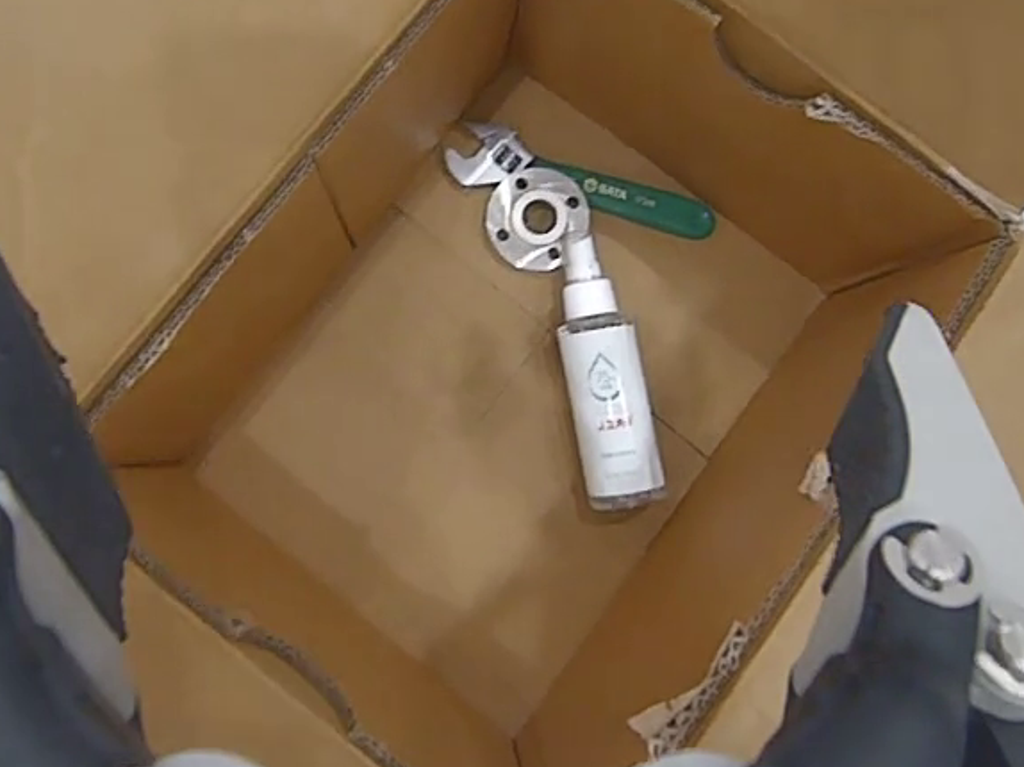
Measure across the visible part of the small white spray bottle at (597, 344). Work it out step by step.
Physical span ≈ 13.7 cm
Edges: (577, 236), (630, 509)
Span in the image = sqrt((630 - 577)^2 + (509 - 236)^2) = 278 px
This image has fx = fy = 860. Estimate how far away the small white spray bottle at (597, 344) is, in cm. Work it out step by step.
Distance from the camera = focal length * physical span / span in the image = 860 * 13.7 / 278 = 42.4 cm
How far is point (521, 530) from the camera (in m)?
0.44
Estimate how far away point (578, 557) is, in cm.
43.5
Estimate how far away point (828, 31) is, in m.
0.32
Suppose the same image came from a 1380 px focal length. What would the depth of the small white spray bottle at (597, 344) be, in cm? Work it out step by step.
Distance from the camera = focal length * physical span / span in the image = 1380 * 13.7 / 278 = 68.0 cm
